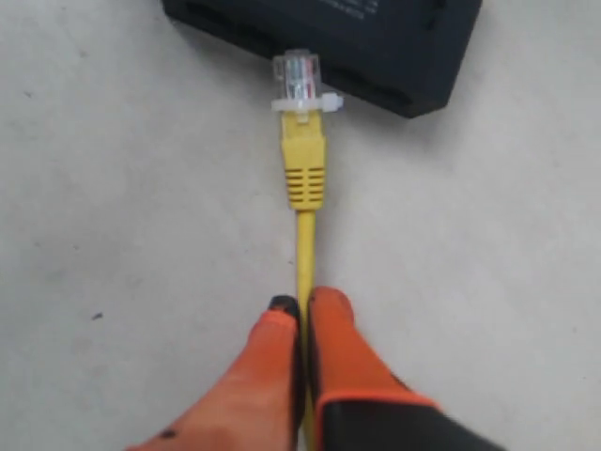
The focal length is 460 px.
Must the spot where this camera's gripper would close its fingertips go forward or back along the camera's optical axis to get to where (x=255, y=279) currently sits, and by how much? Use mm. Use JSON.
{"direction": "forward", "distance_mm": 20}

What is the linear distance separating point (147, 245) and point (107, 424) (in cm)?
5.1

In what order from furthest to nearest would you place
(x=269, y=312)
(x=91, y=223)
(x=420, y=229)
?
(x=420, y=229) > (x=91, y=223) > (x=269, y=312)

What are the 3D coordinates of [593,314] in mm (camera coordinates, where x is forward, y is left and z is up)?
(165, -104, -38)

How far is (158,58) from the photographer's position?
0.440ft

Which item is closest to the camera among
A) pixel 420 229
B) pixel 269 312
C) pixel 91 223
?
pixel 269 312

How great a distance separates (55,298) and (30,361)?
1.8 centimetres

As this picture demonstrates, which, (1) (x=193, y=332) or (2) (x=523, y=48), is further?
(2) (x=523, y=48)

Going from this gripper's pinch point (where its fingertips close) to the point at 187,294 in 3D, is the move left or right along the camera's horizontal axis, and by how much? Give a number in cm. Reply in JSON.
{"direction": "left", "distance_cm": 3.4}

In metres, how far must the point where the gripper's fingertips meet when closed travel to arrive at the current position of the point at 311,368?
0.018

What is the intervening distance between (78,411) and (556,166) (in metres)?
0.169

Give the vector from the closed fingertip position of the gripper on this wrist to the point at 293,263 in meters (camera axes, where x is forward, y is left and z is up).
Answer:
(0.022, 0.003, 0.016)

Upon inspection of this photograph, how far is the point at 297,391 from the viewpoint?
0.092 metres

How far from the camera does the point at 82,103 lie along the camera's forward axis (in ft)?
0.425

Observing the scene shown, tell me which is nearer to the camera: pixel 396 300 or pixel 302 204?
pixel 302 204

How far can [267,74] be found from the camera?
0.140 metres

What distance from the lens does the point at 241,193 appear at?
139mm

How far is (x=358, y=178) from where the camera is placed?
147 millimetres

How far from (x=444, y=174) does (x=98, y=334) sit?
0.116 m

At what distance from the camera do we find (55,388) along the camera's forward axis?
0.420 ft

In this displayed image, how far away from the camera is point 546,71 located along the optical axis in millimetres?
161

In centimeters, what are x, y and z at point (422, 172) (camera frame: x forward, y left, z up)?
(15.1, -4.0, 1.1)

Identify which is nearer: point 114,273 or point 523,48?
point 114,273

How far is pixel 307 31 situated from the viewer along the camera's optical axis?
11.9 centimetres

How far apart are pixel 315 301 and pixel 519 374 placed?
9.4cm

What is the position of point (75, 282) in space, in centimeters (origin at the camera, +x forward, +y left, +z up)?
(12.9, 6.2, -2.1)

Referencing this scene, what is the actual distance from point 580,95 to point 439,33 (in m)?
0.072
